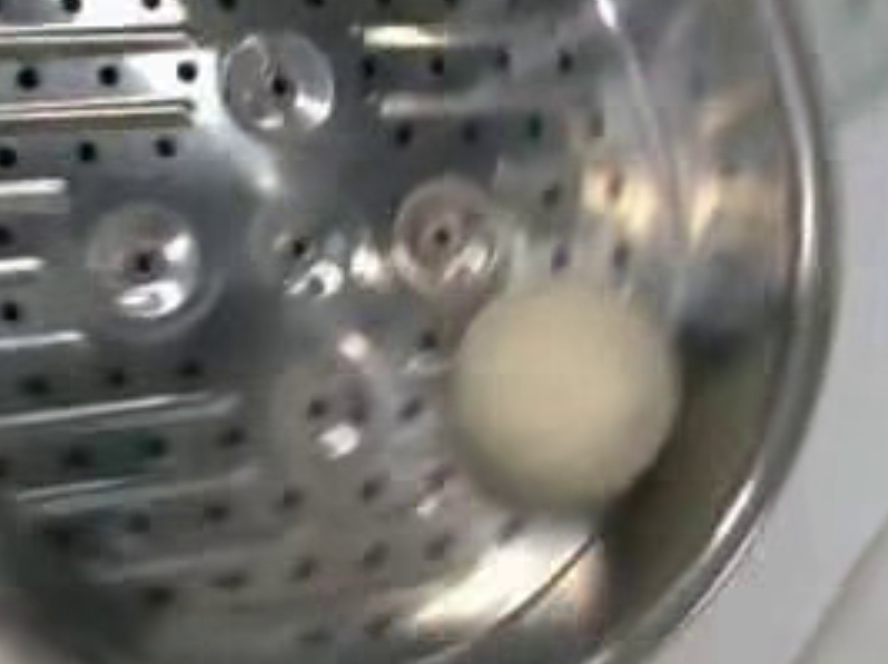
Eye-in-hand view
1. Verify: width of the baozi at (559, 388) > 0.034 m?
yes
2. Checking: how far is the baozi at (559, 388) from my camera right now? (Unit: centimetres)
approx. 34.6 cm
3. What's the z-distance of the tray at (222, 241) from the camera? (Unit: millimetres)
approx. 352 mm
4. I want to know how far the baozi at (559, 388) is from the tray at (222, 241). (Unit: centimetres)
approx. 11.7 cm
